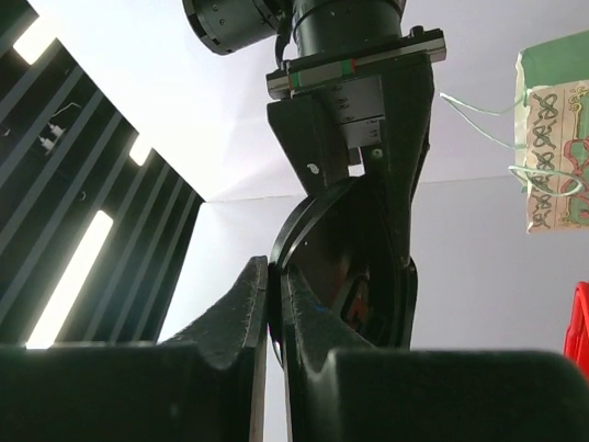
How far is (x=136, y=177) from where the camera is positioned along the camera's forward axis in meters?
3.011

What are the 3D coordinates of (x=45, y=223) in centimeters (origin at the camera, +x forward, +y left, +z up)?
(241.7, 143.3, -1.3)

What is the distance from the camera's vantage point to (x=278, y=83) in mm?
201

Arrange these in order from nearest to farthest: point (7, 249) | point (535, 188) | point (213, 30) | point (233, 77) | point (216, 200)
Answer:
point (213, 30) → point (535, 188) → point (233, 77) → point (216, 200) → point (7, 249)

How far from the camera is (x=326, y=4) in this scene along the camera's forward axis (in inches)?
8.50

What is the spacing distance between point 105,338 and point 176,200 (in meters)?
1.171

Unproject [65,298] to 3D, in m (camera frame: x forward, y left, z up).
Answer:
(2.428, 1.320, -0.449)

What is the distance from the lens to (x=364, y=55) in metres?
0.187

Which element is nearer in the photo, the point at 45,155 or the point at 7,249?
the point at 7,249

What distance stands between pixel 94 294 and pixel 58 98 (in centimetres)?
121.2

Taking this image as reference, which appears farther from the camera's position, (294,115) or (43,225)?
(43,225)

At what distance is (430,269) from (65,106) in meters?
2.644

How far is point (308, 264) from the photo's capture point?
14.7 cm

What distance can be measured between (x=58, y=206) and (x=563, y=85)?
266.0 cm

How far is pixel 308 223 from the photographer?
0.144 m

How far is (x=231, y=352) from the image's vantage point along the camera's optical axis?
69 millimetres

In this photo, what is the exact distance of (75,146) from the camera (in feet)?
8.847

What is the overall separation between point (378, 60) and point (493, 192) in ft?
2.375

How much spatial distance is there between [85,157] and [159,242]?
0.796 meters

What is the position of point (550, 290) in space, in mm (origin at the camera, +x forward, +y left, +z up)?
(688, -404, -109)

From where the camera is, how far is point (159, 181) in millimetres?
3152

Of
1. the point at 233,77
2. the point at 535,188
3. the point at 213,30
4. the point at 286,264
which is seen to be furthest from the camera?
the point at 233,77

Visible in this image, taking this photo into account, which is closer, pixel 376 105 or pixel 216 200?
pixel 376 105
